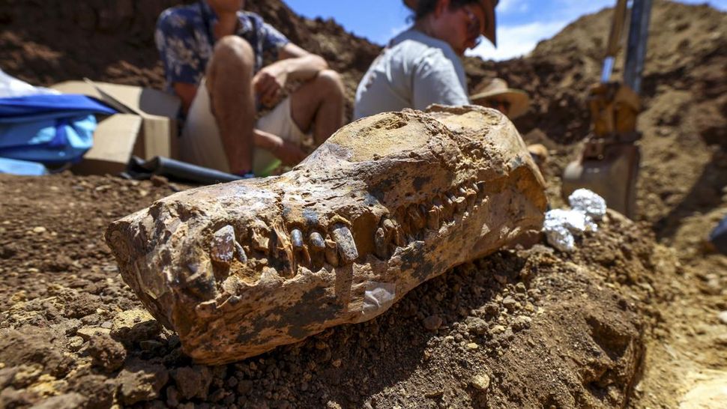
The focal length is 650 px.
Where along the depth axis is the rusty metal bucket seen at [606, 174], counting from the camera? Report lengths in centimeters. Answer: I'd say 326.8 cm.
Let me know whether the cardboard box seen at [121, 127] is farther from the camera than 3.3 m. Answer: no
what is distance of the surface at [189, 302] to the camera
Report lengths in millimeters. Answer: I'd say 1096 mm.
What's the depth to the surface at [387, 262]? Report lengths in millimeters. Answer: I'd estimate 1281 mm.
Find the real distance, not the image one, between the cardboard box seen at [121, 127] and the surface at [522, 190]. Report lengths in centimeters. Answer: Just about 142.8 cm.
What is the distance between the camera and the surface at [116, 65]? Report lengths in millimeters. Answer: Somewhere near 4263 mm.
